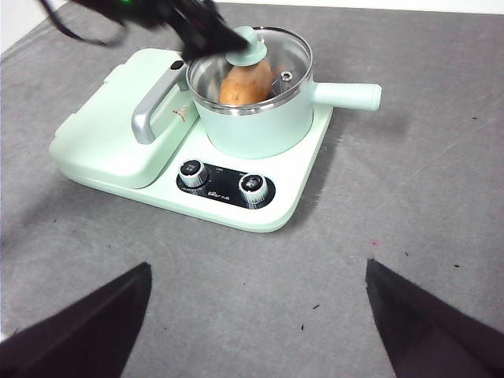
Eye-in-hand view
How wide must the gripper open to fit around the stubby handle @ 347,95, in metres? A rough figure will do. 0.03 m
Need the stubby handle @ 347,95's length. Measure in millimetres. 80 mm
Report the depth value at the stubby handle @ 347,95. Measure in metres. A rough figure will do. 0.42 m
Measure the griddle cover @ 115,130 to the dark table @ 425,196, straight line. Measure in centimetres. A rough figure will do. 42 cm
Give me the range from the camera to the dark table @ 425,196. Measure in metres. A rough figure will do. 0.46 m
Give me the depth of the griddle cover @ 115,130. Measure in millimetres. 486 mm
